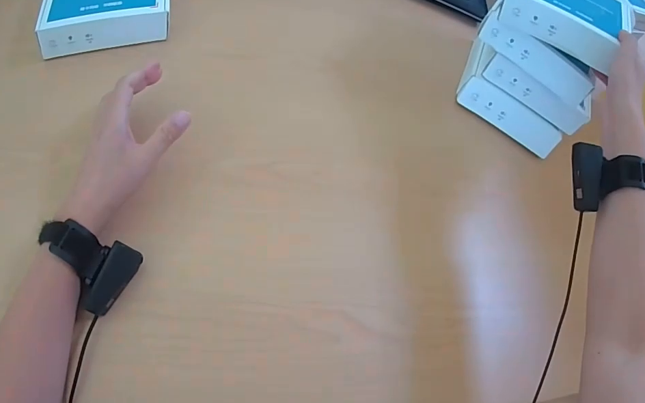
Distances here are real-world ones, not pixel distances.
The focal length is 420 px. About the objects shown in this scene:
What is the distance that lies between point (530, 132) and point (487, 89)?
0.097 meters

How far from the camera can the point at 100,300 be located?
0.342 metres

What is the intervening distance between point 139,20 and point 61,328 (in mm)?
371

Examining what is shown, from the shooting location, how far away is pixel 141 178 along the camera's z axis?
374 millimetres

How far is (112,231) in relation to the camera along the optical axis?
0.381m

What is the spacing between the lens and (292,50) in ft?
1.891

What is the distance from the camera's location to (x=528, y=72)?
1.733ft

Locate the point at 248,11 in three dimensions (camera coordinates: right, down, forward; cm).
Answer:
(-11.1, -29.3, 59.4)

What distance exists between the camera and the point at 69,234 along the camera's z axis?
0.316 meters

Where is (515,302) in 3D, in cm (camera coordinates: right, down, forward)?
(28.3, 14.2, 56.1)

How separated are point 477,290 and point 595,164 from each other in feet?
0.806

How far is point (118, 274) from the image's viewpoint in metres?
0.353

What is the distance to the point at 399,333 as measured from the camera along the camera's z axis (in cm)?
43.6

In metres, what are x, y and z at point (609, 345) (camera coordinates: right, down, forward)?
(0.264, 0.123, 0.305)

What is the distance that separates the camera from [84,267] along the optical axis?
33.6 cm
